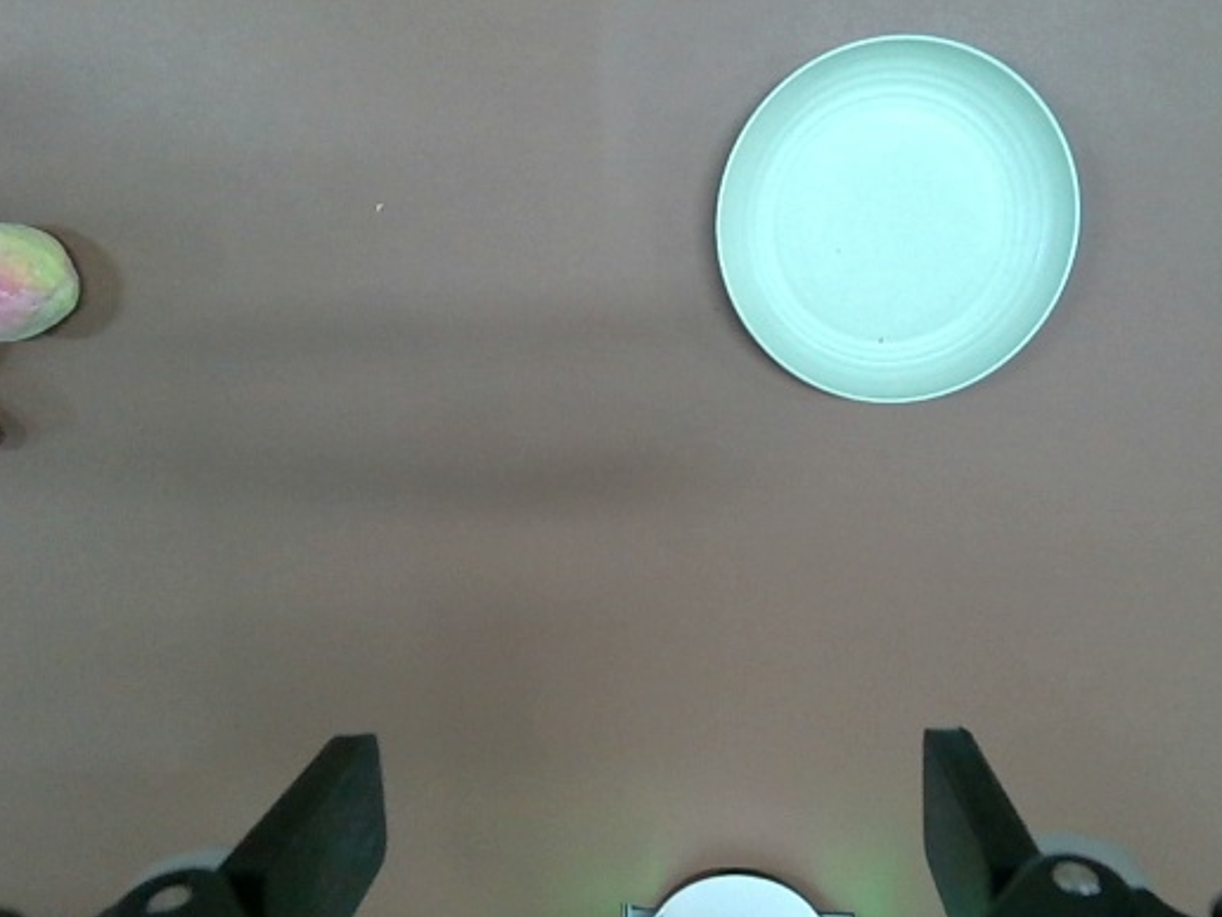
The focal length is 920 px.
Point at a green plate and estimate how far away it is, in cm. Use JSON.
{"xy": [898, 219], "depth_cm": 58.6}
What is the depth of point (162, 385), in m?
0.642
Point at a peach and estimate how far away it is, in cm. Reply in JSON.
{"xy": [15, 283], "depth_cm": 58.4}
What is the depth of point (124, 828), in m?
0.735
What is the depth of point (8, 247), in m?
0.584
